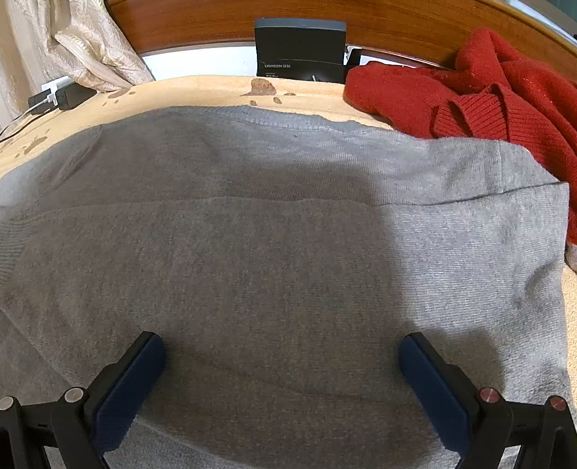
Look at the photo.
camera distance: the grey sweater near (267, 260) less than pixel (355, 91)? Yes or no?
yes
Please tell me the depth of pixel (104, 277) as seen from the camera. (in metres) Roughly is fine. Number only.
0.12
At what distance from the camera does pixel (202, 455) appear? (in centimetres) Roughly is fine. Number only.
8
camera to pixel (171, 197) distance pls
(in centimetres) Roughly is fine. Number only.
16
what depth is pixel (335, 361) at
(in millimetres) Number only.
98
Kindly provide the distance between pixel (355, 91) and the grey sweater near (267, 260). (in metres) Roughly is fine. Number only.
0.21
